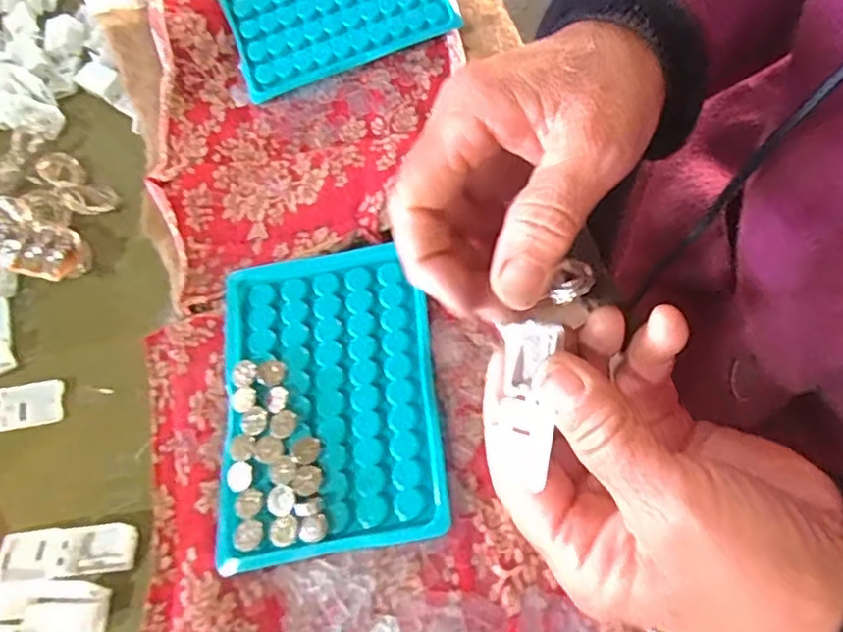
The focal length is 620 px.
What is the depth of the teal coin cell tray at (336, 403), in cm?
28.0
